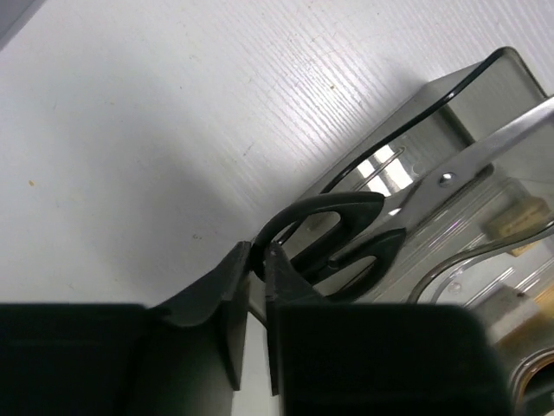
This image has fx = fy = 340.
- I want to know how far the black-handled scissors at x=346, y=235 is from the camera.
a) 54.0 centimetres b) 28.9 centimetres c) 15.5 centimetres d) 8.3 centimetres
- c
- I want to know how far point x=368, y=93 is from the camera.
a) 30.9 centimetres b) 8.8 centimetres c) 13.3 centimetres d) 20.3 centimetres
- d
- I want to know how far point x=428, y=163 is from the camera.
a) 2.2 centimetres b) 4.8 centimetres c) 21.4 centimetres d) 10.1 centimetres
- c
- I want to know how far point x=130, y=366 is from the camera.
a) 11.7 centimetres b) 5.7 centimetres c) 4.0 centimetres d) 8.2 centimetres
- c
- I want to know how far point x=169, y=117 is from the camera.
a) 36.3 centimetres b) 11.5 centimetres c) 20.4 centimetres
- c
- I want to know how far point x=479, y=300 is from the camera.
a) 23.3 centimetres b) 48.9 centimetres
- a
